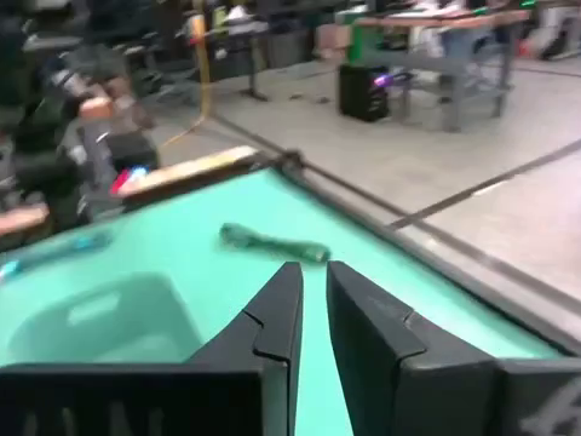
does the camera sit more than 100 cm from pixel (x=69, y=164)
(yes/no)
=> no
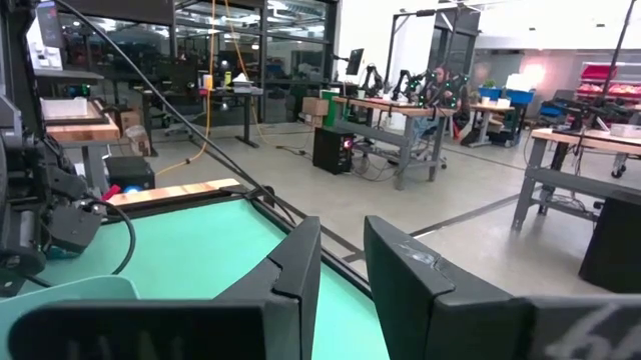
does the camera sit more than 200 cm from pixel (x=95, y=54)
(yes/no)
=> yes
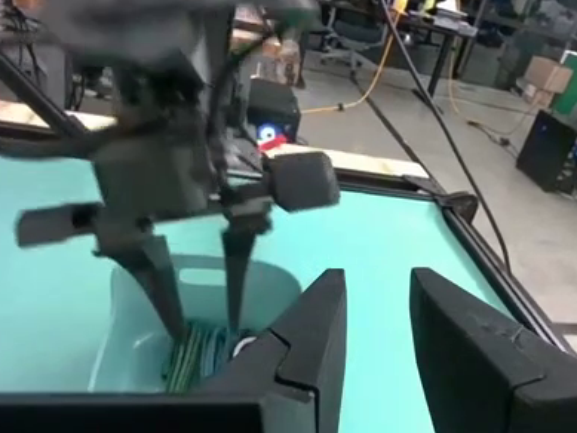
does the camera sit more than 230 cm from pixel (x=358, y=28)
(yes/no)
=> yes
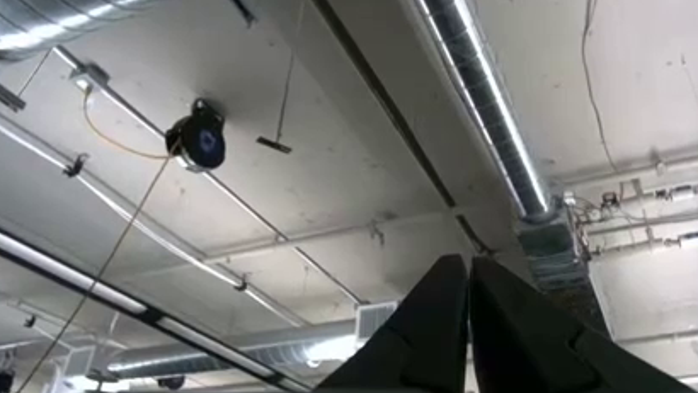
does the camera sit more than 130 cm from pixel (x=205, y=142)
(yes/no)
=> yes
